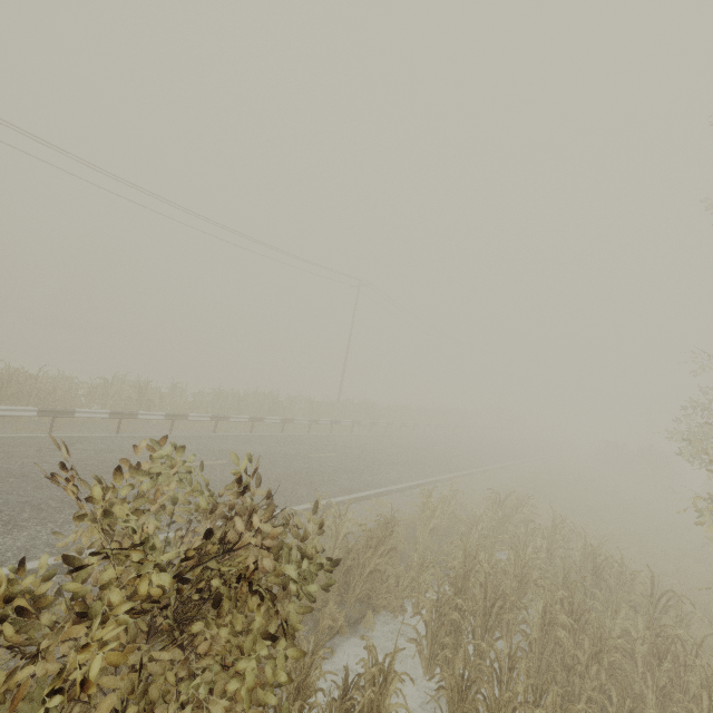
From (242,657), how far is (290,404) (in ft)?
63.1

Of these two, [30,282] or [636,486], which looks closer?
[636,486]

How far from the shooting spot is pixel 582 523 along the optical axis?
50.2ft

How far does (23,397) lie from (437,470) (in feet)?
58.8

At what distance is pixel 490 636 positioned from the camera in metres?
6.19

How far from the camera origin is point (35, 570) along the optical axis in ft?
19.7

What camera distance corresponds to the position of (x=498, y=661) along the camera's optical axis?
502cm

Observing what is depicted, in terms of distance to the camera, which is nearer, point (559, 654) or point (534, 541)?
point (559, 654)

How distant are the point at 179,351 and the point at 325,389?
97.1 feet

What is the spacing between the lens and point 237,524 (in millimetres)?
3316

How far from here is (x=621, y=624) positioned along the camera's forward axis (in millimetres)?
7125

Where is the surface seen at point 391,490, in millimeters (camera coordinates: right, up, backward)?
(1407, -5381, -14289)

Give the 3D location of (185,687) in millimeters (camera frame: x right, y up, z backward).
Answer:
(-1364, -2644, -2844)

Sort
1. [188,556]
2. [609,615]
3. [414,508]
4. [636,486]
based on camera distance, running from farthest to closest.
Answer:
[636,486], [414,508], [609,615], [188,556]

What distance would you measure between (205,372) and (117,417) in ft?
110

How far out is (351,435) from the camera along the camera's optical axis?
2306 cm

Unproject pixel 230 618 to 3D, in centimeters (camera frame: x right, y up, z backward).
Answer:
(-116, -240, -326)

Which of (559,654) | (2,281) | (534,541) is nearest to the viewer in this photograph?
(559,654)

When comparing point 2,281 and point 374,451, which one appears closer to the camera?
point 374,451

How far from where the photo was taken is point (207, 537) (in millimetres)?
2938

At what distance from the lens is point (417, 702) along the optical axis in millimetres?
5828
